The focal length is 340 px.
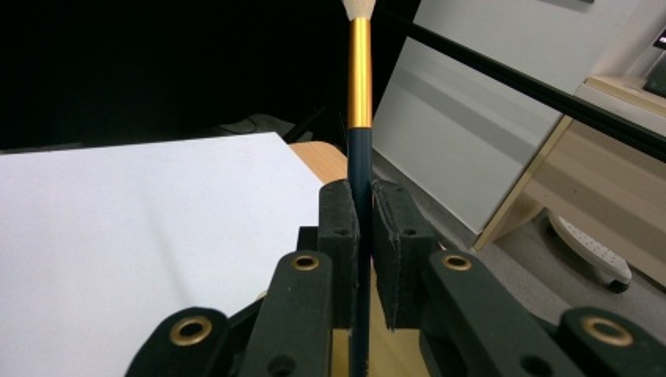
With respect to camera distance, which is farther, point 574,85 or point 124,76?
point 574,85

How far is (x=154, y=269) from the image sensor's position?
10.15 inches

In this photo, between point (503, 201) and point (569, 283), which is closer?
point (503, 201)

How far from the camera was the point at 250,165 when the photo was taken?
39.9 cm

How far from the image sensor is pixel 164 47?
941 mm

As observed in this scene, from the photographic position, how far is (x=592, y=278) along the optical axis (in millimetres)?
1471

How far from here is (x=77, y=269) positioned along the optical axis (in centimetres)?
24.1

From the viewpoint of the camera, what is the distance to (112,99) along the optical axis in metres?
0.94

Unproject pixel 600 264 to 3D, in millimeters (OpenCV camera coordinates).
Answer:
(1126, 322, 1420)

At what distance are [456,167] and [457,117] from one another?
20.4 cm

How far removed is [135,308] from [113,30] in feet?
2.90

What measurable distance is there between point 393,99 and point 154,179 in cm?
140.2

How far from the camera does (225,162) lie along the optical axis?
15.41 inches

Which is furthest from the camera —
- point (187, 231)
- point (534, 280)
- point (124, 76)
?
point (534, 280)

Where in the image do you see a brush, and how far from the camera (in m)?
(360, 71), 0.091 m

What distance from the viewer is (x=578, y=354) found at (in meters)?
0.05

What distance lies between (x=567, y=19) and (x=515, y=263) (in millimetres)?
912

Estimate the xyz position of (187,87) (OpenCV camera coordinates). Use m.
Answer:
(-0.444, -0.309, 1.043)
